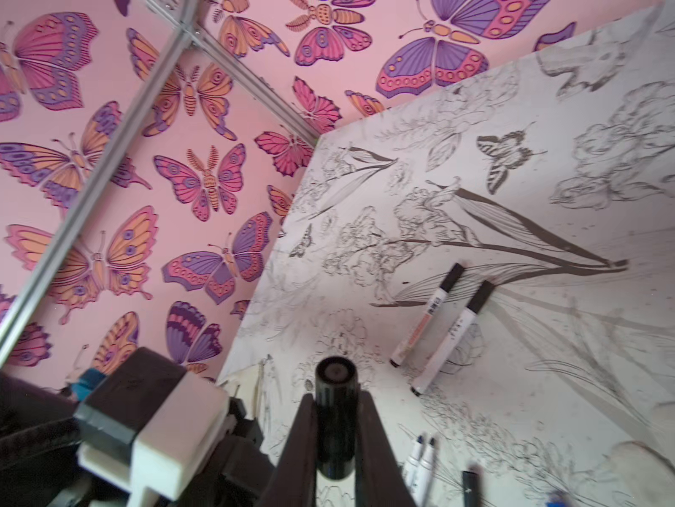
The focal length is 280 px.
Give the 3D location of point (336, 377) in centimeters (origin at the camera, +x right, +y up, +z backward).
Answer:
(0.0, -3.2, -8.0)

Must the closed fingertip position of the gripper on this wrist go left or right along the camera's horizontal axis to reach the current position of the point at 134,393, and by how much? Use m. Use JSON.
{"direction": "left", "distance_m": 0.077}

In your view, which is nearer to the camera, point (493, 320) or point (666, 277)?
point (666, 277)

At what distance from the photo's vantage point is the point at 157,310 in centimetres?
66.8

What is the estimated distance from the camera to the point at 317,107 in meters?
0.723

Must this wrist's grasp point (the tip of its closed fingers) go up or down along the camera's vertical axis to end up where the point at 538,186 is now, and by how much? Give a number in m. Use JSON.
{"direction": "up", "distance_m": 0.117}

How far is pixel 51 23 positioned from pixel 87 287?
0.467 m

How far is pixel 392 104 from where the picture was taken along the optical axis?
23.73 inches

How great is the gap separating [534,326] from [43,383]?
2.775ft

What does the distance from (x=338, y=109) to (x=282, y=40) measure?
0.184 m

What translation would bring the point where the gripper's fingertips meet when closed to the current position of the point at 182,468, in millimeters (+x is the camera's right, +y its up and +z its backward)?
(-54, -21, -4)

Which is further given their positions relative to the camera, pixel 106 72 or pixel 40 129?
pixel 106 72

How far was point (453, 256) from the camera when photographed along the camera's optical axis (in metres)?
0.354

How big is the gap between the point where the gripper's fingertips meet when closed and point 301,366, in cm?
41.1

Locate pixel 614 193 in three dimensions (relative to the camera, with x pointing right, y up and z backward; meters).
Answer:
(0.252, 0.051, -0.261)

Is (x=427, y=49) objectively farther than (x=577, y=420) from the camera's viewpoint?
Yes

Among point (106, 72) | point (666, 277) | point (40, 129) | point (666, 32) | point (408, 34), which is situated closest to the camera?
point (666, 277)

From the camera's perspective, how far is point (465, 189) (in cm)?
37.8

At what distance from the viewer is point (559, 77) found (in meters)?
0.341

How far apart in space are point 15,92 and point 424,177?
73.3 centimetres

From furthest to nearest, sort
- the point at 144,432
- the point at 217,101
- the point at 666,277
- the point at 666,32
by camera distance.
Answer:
the point at 217,101 → the point at 666,32 → the point at 666,277 → the point at 144,432

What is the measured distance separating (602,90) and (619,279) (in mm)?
198

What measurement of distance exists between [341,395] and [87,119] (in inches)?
29.52

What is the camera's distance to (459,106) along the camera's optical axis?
444mm

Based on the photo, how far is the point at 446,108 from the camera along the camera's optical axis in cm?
46.3

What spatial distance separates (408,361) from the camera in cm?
34.4

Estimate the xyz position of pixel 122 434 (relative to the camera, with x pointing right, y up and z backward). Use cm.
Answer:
(-7.5, -5.9, -10.0)
